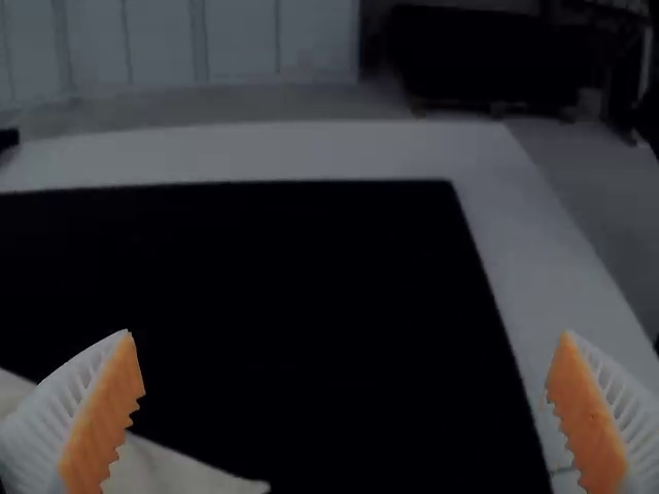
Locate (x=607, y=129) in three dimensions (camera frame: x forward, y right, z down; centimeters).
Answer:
(313.6, 170.5, -81.2)

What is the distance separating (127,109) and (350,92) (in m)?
1.386

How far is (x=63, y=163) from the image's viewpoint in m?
0.961

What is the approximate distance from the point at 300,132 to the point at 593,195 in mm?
1845

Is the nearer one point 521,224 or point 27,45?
point 521,224

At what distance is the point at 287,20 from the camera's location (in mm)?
3219

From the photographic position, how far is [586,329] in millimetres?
598

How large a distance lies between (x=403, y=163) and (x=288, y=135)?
232mm

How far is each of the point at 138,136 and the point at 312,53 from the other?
2539mm

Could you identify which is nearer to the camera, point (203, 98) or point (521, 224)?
point (521, 224)

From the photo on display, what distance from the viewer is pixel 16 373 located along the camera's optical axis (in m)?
0.512

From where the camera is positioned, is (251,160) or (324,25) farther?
(324,25)

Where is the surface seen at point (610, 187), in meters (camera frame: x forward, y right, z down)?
(2.459, 1.328, -0.340)

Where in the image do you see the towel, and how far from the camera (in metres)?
(170, 473), 0.429 metres

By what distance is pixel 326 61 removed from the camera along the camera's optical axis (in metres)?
3.385

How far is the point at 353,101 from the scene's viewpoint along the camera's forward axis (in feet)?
10.577

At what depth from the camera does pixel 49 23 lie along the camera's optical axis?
3.073 meters

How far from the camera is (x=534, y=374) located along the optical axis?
54.7 cm
